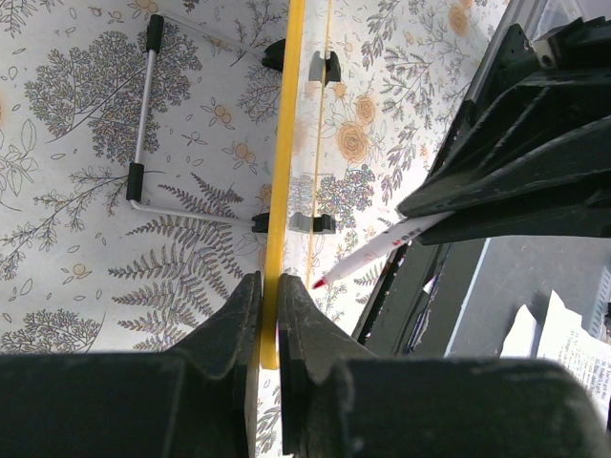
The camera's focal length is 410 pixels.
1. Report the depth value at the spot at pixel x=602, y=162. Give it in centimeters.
14.4 centimeters
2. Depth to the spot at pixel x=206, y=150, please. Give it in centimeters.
32.6 centimeters
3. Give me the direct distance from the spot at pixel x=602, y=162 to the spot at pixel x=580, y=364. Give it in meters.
0.667 meters
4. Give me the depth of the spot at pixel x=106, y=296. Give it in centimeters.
27.6 centimeters
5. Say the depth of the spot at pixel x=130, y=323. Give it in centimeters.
28.5 centimeters
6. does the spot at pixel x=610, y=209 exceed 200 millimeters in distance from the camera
No
